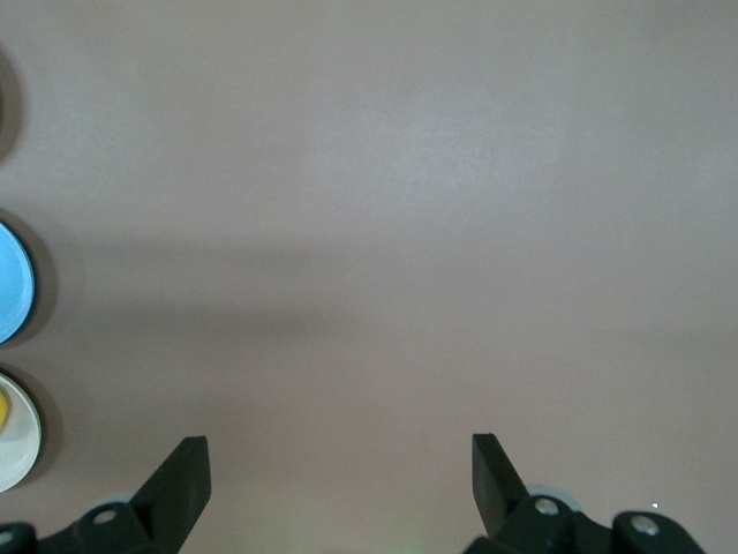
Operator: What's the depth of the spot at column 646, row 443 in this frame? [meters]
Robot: 0.657 m
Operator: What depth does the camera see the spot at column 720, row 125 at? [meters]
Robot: 0.573 m
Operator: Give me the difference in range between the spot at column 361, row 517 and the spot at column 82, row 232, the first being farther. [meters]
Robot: 0.091 m
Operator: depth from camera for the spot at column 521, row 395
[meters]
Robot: 0.637 m
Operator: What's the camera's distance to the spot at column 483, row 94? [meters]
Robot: 0.558 m
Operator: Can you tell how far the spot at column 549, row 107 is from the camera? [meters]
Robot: 0.563 m
